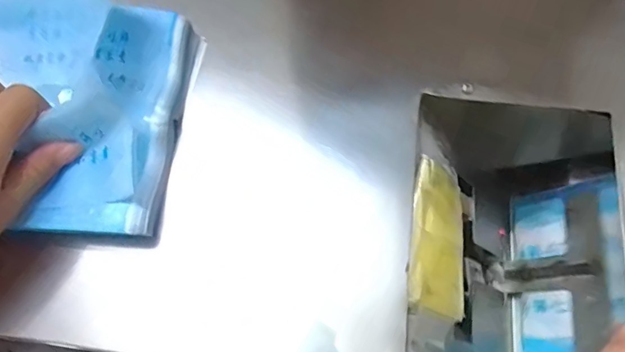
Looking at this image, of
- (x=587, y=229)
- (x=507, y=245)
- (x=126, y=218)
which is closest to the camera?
(x=126, y=218)

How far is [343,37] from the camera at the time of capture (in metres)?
0.514

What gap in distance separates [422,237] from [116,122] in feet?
0.671

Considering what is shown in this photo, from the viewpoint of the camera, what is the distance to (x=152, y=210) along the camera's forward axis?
0.271 meters

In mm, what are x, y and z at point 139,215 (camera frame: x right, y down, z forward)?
(-101, 23, 262)

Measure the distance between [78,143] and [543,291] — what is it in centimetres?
37.2

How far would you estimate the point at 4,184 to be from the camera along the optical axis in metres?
0.247

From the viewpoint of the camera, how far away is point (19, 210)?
25.7 cm

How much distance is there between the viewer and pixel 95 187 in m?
0.268

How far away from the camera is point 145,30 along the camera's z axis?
1.024 ft

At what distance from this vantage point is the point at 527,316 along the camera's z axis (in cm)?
39.0

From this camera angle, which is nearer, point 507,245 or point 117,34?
point 117,34

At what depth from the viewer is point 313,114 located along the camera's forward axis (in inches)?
23.18

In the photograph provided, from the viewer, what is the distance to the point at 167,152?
290 mm

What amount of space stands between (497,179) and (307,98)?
0.249 metres

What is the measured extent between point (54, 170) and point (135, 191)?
0.173 ft

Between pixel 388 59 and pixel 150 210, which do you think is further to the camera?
pixel 388 59

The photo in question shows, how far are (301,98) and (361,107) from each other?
79 mm

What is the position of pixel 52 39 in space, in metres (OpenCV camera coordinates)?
(-0.173, -0.091, 0.299)

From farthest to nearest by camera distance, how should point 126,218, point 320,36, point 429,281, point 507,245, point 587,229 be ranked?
point 320,36 > point 507,245 > point 587,229 > point 429,281 > point 126,218

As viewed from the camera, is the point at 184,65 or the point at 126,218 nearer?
the point at 126,218

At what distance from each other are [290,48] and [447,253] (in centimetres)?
32.4

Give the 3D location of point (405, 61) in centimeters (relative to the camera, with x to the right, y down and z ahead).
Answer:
(11.2, -13.8, 54.0)
